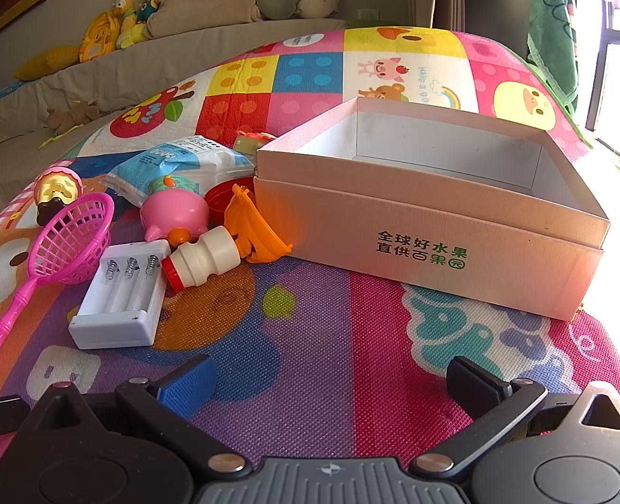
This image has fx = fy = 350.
Determine whether the point at 353,14 is located at a distance greater than 200 centimetres from the camera.
no

the depth at the point at 519,12, in cm?
87.0

Which is nearest the camera out of the point at 509,167 and the point at 33,321?
point at 33,321

